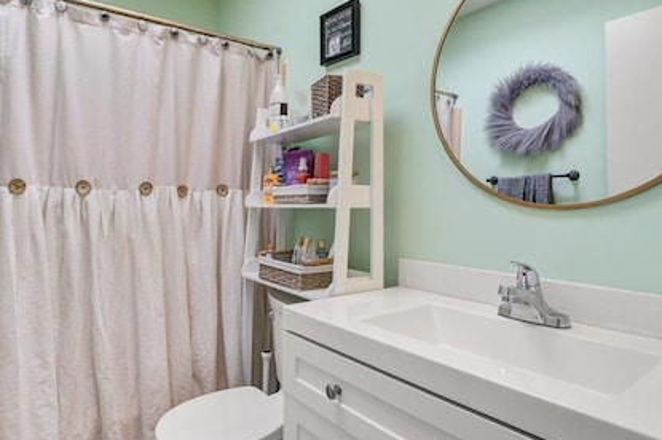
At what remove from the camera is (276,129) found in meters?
1.57

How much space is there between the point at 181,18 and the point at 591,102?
2240 millimetres

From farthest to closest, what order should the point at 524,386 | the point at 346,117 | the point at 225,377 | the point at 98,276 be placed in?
the point at 225,377 → the point at 98,276 → the point at 346,117 → the point at 524,386

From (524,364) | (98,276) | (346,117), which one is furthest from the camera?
(98,276)

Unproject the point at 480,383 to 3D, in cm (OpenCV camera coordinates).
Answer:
(24, 26, 68)

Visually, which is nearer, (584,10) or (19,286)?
(584,10)

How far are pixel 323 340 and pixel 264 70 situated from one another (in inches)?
56.9

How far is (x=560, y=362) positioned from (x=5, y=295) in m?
1.66

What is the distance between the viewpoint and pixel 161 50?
1.64m

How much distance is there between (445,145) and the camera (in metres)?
1.26

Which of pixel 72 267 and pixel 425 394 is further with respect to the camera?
pixel 72 267

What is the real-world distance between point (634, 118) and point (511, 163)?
27 centimetres

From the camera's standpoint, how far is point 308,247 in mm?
1462

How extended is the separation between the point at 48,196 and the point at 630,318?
5.92 feet

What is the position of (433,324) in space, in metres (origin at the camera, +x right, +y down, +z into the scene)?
(0.28, 0.29, 1.15)

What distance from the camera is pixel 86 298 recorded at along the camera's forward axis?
1475 mm

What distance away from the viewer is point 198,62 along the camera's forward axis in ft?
5.66

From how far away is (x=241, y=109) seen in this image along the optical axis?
6.08 ft

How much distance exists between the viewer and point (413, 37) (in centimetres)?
136

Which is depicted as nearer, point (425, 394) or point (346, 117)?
point (425, 394)

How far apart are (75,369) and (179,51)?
1.38m

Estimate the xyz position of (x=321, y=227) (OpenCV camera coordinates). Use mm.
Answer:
(-56, 30, 1759)

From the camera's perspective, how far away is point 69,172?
144 cm
